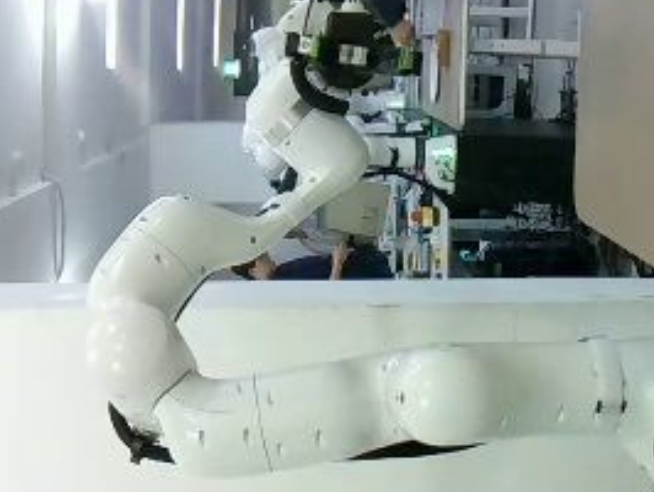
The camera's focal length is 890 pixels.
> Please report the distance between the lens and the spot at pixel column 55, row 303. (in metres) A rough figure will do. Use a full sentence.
The spot at pixel column 55, row 303 sits 1.92 m from the camera.
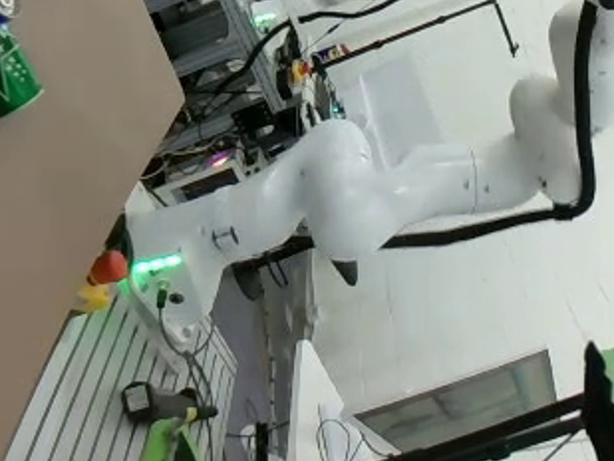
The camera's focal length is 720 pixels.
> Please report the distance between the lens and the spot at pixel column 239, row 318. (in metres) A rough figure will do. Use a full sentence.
The spot at pixel column 239, row 318 sits 3.67 m from the camera.
